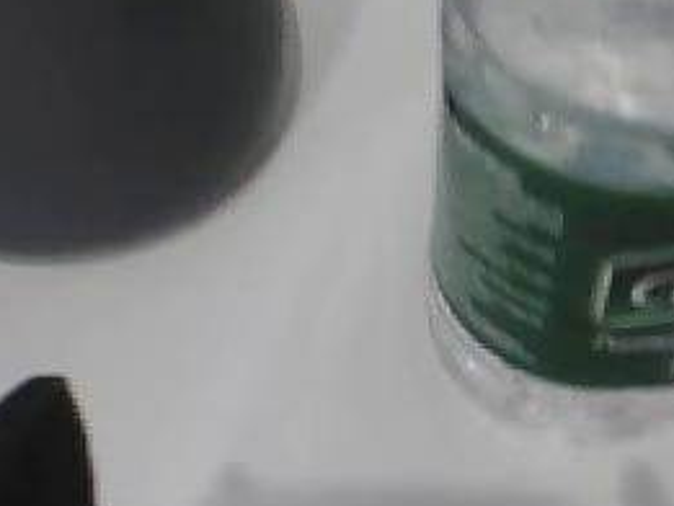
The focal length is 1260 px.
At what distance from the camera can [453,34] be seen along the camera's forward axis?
16.8cm

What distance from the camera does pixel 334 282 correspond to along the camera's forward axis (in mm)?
248

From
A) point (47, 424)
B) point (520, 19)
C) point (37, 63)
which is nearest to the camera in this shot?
point (47, 424)

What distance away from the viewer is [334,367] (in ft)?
0.778

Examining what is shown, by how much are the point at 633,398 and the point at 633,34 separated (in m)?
0.075

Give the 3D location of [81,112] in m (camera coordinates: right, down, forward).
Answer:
(-0.043, -0.024, 0.217)

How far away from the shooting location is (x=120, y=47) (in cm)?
21.1

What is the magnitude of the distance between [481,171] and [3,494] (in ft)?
0.308

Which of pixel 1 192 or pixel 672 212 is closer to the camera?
pixel 672 212

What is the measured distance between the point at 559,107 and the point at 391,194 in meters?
0.102

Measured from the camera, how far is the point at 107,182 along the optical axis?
0.232 metres

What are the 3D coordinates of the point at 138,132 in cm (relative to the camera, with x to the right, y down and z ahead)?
(-3.5, -2.1, 22.7)

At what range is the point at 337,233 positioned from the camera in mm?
254

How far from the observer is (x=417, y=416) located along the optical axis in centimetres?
23.0

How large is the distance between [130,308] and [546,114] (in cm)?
11.3

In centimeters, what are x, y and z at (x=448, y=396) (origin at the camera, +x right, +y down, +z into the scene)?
(2.0, 2.6, 23.2)

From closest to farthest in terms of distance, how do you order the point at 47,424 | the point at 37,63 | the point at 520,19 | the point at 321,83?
the point at 47,424 → the point at 520,19 → the point at 37,63 → the point at 321,83

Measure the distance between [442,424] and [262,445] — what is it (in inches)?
1.28

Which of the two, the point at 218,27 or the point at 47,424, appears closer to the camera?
the point at 47,424

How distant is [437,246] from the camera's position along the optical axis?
0.210 metres

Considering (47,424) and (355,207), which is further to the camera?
(355,207)

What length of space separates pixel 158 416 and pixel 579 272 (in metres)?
0.091

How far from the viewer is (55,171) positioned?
22.6 cm
